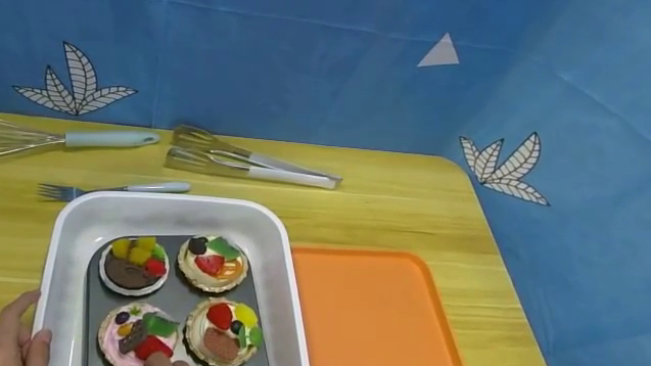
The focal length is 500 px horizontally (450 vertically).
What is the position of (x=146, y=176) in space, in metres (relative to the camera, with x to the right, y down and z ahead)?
(-0.229, -0.009, 0.611)

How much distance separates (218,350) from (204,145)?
0.320 m

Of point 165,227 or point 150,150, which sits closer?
point 165,227

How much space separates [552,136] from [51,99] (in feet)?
2.123

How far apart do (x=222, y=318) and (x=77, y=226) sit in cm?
19.2

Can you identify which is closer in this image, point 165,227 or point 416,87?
point 165,227

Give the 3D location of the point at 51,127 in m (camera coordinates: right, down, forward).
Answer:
(-0.357, -0.083, 0.597)

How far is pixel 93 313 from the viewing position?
45.9 cm

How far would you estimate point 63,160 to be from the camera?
0.575 m

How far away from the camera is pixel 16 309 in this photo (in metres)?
0.373

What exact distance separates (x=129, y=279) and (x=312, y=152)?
34.9 centimetres

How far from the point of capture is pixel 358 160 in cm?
75.4

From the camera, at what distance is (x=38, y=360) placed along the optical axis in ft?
1.212

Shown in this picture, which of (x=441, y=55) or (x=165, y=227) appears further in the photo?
(x=441, y=55)

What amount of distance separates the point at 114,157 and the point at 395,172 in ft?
1.323

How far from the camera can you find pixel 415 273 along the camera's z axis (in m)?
0.666

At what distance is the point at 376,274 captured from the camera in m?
0.649

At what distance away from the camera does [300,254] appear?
0.638m

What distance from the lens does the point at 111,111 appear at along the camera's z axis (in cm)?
63.0

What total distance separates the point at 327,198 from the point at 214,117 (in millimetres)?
200

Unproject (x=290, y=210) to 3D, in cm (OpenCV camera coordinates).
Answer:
(-4.6, 4.1, 67.4)
